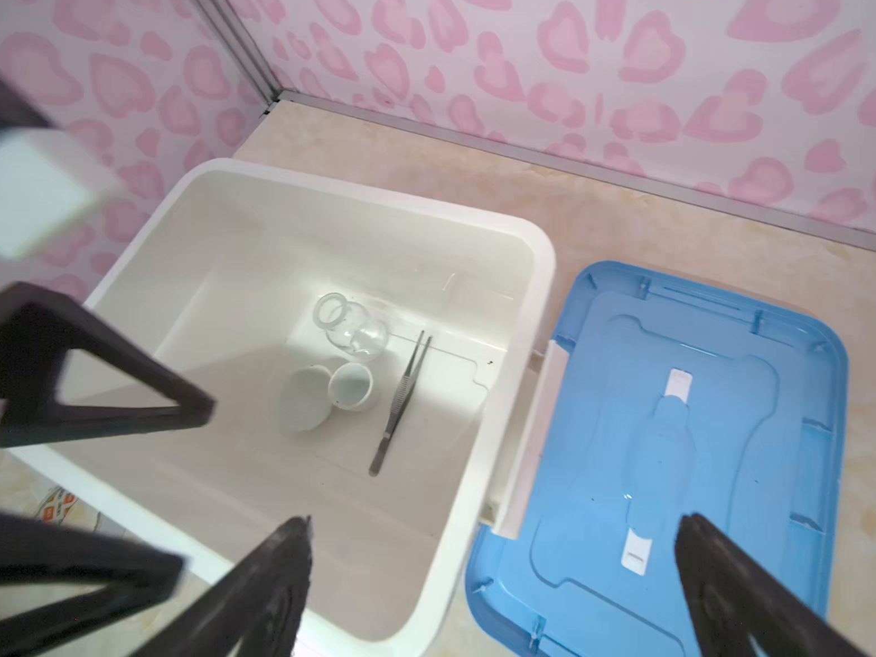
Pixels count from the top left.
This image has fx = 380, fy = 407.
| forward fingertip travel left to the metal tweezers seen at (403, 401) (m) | 0.247 |
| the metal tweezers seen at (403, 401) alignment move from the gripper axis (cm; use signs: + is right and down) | (-8.6, 15.2) |
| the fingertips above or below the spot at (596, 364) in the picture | below |
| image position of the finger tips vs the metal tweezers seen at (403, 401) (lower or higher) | lower |
